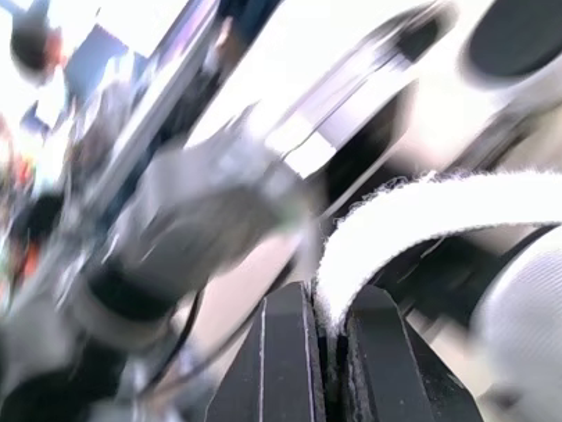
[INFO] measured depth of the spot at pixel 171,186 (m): 0.227
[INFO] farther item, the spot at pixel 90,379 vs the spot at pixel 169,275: spot at pixel 90,379
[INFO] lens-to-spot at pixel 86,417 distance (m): 0.308
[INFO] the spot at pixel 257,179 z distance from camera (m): 0.203
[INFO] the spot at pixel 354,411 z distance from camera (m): 0.068
